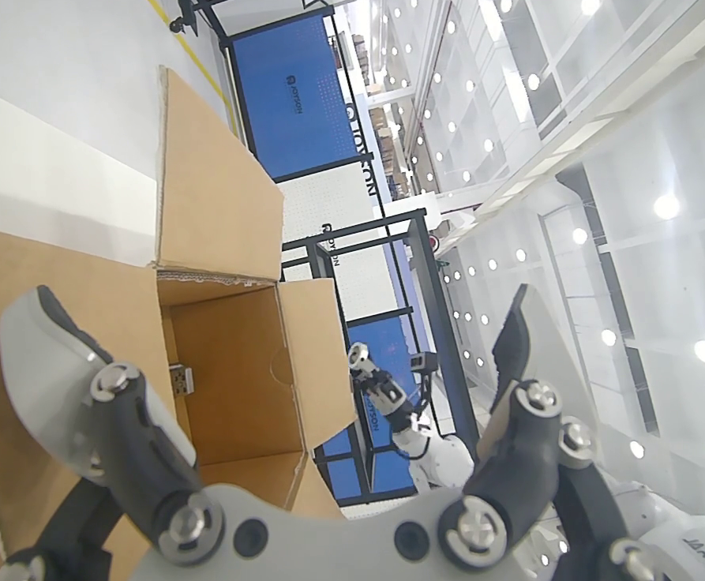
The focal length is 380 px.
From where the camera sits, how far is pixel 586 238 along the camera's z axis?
191.61 inches

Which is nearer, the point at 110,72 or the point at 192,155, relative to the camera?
the point at 192,155

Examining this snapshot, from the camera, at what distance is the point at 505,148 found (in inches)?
200.69

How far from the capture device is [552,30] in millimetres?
4179

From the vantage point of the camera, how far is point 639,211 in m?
4.24

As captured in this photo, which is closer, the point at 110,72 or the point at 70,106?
the point at 70,106

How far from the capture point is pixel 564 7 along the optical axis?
158.16 inches

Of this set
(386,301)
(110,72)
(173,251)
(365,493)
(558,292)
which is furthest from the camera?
(558,292)

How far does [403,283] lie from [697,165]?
3314mm

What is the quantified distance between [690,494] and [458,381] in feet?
16.53

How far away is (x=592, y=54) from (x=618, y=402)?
4.06 m

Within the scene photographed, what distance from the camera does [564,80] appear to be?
170.07 inches

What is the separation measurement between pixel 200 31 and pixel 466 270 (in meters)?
5.07

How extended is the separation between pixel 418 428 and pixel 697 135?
15.754 feet

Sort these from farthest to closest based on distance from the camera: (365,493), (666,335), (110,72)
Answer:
(666,335) → (110,72) → (365,493)

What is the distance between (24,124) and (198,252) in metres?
0.24

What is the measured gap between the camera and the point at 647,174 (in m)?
4.10

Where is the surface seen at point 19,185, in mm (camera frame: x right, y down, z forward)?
(-283, -88, 292)

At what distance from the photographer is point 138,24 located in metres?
1.77

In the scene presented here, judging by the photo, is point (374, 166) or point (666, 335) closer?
point (374, 166)

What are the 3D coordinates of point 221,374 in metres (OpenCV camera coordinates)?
(-0.148, 0.095, 0.425)

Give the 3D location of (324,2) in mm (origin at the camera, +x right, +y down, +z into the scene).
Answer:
(-228, -2367, 2932)

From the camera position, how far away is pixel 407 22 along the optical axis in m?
4.75
